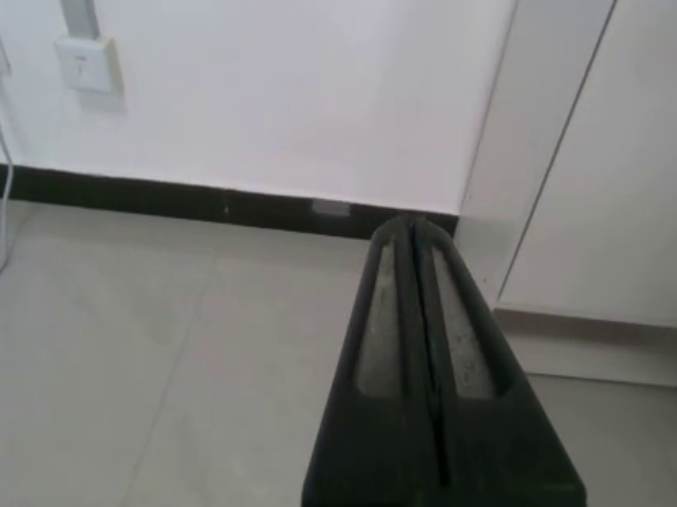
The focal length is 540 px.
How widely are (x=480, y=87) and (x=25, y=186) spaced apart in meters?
0.79

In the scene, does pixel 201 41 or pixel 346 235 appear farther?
pixel 346 235

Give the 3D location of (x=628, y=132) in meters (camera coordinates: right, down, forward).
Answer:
(0.298, -0.124, 0.529)

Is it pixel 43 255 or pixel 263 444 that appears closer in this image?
pixel 263 444

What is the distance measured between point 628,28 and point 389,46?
382mm

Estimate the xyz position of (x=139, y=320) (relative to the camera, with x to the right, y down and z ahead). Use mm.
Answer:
(-303, 102, 824)

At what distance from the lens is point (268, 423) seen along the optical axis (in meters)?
0.72

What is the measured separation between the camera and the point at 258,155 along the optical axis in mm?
906

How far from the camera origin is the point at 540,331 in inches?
32.67

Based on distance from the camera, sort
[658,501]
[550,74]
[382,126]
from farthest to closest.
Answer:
[382,126] > [658,501] > [550,74]

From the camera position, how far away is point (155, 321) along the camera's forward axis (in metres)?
0.82

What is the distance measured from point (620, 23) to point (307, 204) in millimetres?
587

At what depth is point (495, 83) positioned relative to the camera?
78.5 centimetres

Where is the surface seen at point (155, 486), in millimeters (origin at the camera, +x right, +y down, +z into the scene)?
(-223, 286, 657)

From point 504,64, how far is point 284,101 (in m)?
0.34

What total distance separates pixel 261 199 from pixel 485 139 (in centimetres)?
39.4

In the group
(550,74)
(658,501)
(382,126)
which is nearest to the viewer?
(550,74)

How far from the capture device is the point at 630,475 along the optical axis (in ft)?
2.34

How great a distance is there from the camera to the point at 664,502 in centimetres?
68.7

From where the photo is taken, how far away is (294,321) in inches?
33.18

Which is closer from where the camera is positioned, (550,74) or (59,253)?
(550,74)

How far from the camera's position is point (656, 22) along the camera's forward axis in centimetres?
45.7

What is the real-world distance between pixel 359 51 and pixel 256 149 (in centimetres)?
23.7
